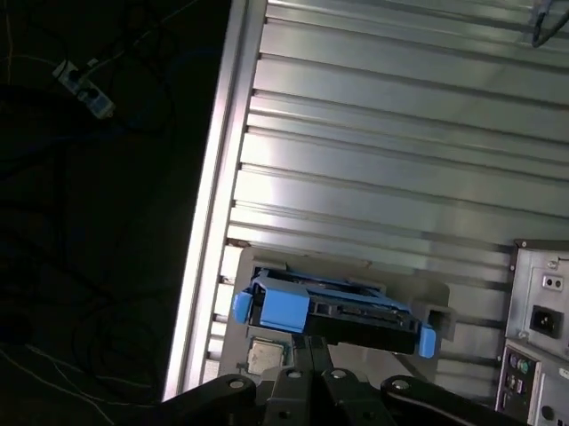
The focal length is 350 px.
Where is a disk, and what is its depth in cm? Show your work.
Location: (356, 312)
Edges: (235, 294), (434, 329)
Size in the image = √((434 − 235)² + (329 − 294)²) = 202 px
Actual size ≈ 11.7 cm
Depth = focal length × actual size ÷ size in the image = 350 × 11.7 ÷ 202 = 20.3 cm
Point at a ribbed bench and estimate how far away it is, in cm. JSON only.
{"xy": [400, 134], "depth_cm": 37.1}
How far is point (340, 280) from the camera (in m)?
0.354
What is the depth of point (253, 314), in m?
0.208
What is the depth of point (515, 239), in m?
0.366
